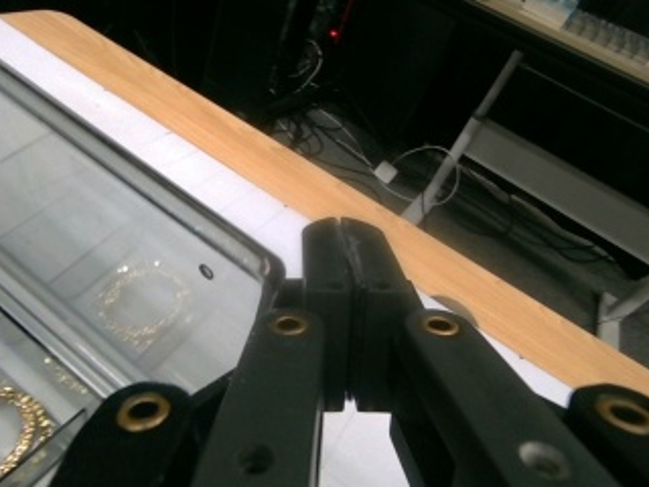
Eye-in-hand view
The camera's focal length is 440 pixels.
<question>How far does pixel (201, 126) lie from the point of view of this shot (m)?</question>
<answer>approx. 0.42 m</answer>
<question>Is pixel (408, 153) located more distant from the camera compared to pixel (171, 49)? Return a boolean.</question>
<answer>true</answer>
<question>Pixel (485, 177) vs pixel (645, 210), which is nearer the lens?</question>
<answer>pixel (645, 210)</answer>
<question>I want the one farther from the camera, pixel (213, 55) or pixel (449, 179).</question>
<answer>pixel (449, 179)</answer>
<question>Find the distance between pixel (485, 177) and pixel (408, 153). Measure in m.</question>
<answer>approx. 0.30 m</answer>
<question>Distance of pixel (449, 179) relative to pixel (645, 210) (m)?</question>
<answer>approx. 0.60 m</answer>
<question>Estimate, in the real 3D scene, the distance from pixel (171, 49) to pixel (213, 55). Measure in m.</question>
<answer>approx. 0.13 m</answer>
